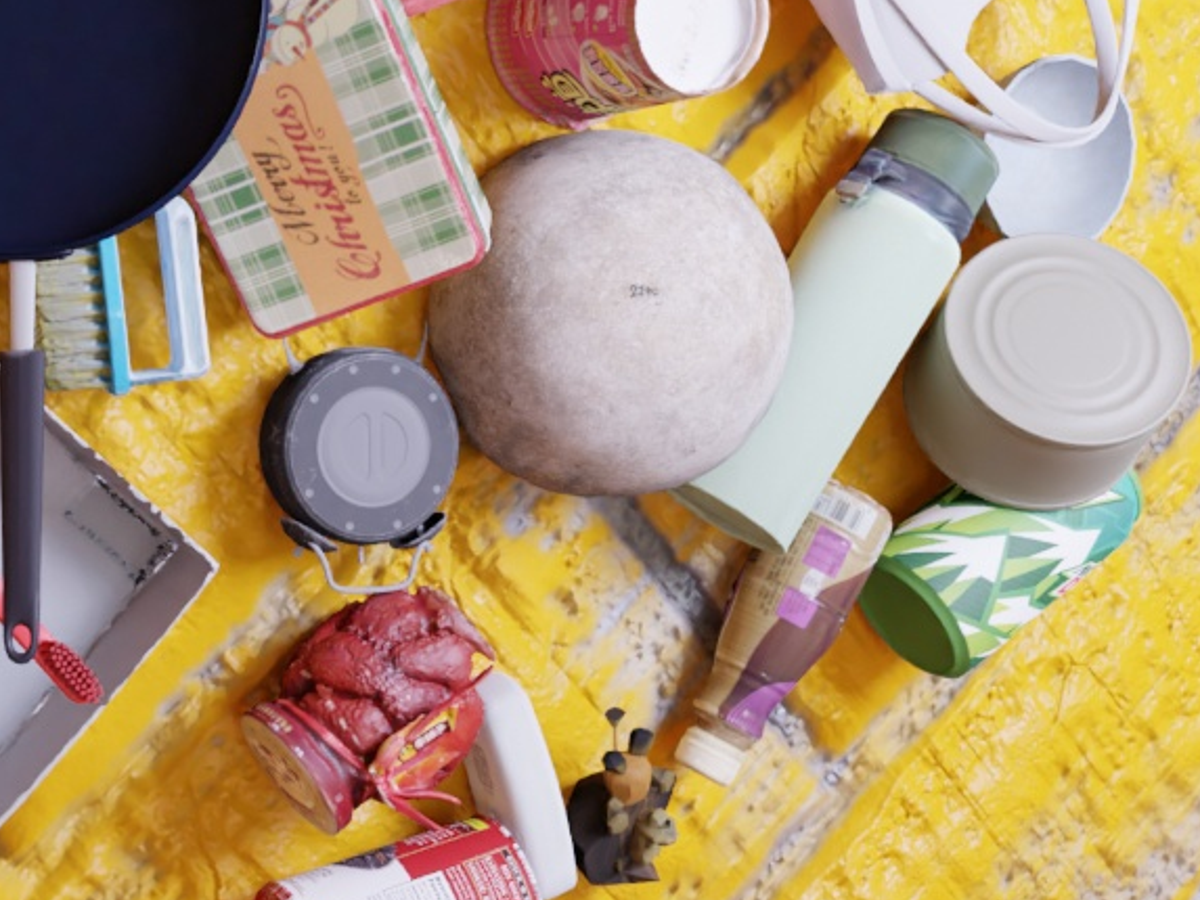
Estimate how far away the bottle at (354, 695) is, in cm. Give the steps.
Opposite edges: (243, 717), (484, 715)
Physical size ≈ 11.1 cm
Size in the image = sqrt((484 - 243)^2 + (717 - 715)^2) = 241 px
Focal length ≈ 1920 px
Distance = focal length * physical size / size in the image = 1920 * 11.1 / 241 = 88.4 cm
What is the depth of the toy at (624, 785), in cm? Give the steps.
Opposite edges: (619, 708), (619, 884)
Physical size ≈ 8.9 cm
Size in the image = 884 - 708 = 176 px
Distance = focal length * physical size / size in the image = 1920 * 8.9 / 176 = 97.1 cm
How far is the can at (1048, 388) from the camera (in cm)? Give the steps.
Opposite edges: (903, 372), (1193, 372)
Physical size ≈ 15.0 cm
Size in the image = 1193 - 903 = 290 px
Distance = focal length * physical size / size in the image = 1920 * 15.0 / 290 = 99.3 cm
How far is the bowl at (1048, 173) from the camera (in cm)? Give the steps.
Opposite edges: (1060, 55), (1060, 234)
Physical size ≈ 9.7 cm
Size in the image = 234 - 55 = 179 px
Distance = focal length * physical size / size in the image = 1920 * 9.7 / 179 = 104.0 cm
